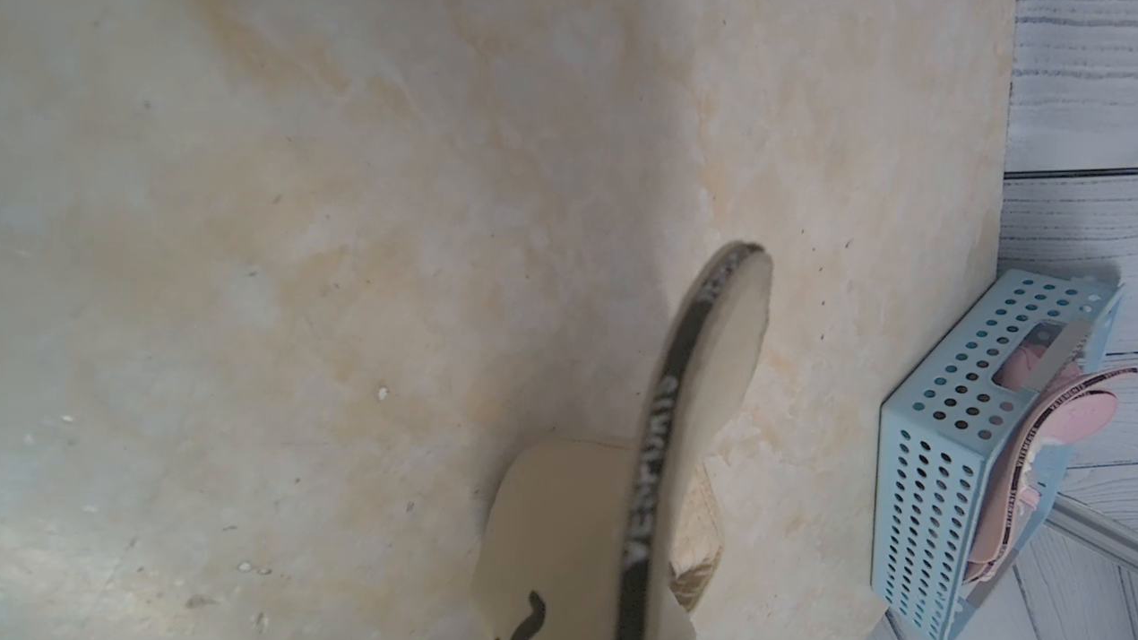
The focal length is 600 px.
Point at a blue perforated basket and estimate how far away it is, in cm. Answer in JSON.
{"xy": [949, 415], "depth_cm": 41.2}
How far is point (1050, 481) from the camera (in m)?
0.581
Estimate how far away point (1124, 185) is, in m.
0.403
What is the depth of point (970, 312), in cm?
48.3
